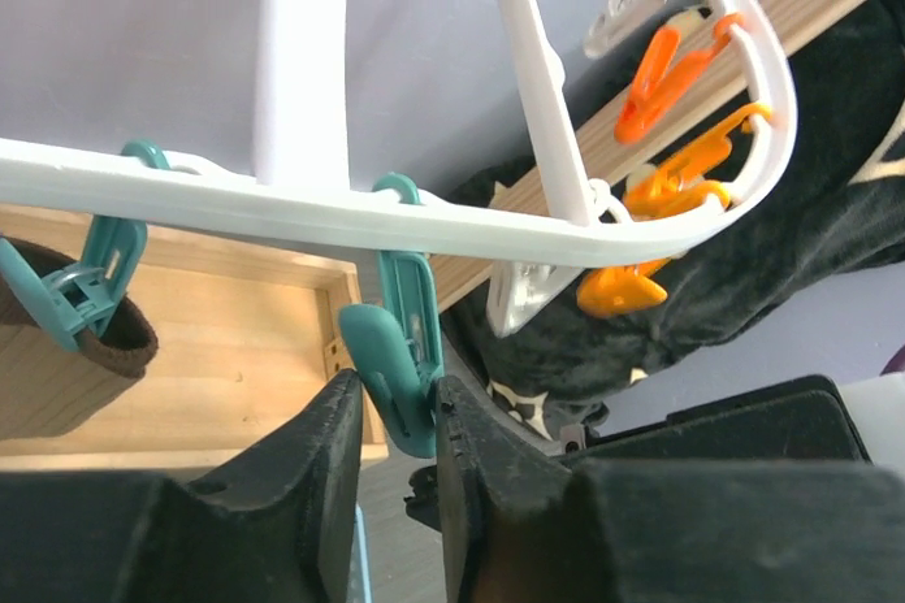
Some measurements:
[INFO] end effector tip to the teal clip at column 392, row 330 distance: 2 cm
